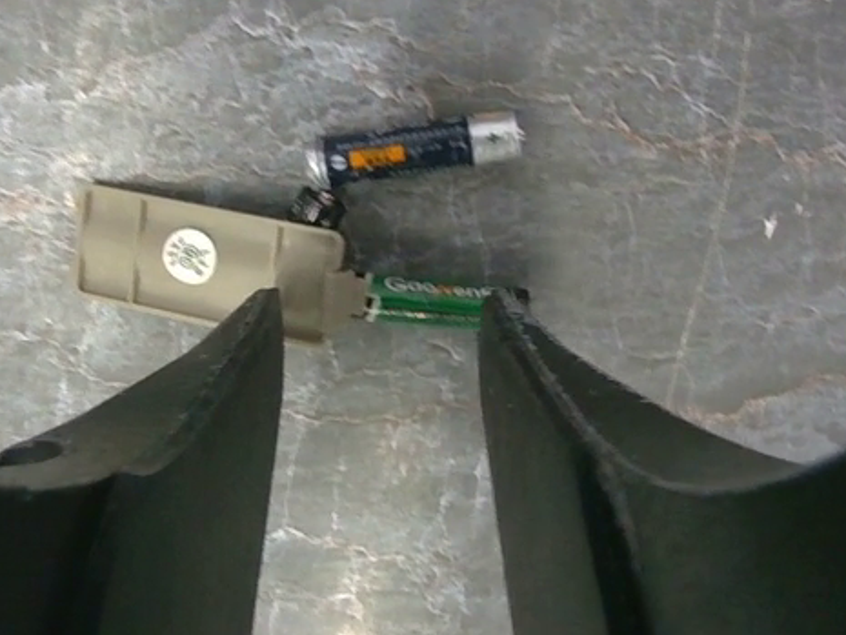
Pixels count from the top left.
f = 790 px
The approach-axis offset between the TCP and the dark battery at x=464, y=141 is 1.0in.
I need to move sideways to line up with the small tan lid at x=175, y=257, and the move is 1.7in to the left.
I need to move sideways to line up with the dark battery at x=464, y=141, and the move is 0.6in to the right.
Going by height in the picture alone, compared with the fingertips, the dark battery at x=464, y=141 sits higher.
